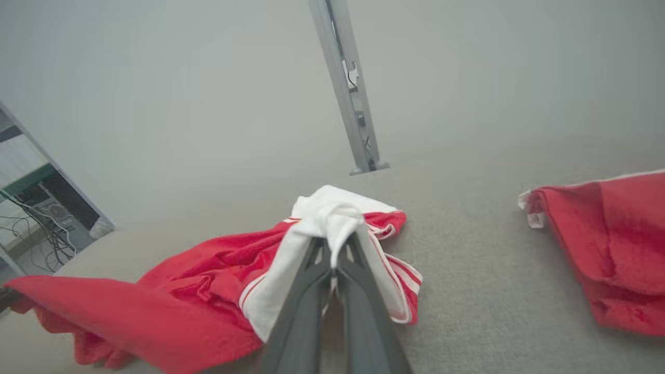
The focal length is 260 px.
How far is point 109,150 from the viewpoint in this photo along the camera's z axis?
2.579ft

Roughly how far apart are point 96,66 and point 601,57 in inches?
47.37

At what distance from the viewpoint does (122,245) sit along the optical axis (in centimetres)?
49.6

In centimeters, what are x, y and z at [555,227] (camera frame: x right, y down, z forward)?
(17.2, 1.4, 19.3)

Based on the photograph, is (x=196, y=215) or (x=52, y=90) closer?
(x=196, y=215)

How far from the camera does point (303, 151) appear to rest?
0.731 meters

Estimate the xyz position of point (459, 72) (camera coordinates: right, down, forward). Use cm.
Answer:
(29.1, -31.0, 57.7)

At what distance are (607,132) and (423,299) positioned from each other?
0.767 m

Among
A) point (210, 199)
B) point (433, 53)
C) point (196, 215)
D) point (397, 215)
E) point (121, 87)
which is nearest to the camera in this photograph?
point (397, 215)

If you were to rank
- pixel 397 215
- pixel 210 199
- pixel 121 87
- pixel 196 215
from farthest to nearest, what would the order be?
pixel 210 199
pixel 121 87
pixel 196 215
pixel 397 215

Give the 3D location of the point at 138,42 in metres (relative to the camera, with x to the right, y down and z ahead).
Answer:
(-0.471, -0.404, 0.602)

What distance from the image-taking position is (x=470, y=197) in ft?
0.980

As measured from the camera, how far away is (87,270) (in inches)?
17.71

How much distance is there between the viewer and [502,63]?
1.815 feet

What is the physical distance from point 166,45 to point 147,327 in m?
0.695

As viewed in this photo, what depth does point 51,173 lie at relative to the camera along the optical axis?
1.361 metres

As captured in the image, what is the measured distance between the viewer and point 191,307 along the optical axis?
0.643 feet

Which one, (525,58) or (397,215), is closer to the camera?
(397,215)

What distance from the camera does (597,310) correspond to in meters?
0.157

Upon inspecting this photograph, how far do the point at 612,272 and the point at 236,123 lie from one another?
75.5 cm

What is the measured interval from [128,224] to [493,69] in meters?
1.268

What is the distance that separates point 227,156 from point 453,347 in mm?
750

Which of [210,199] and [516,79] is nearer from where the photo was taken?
[516,79]
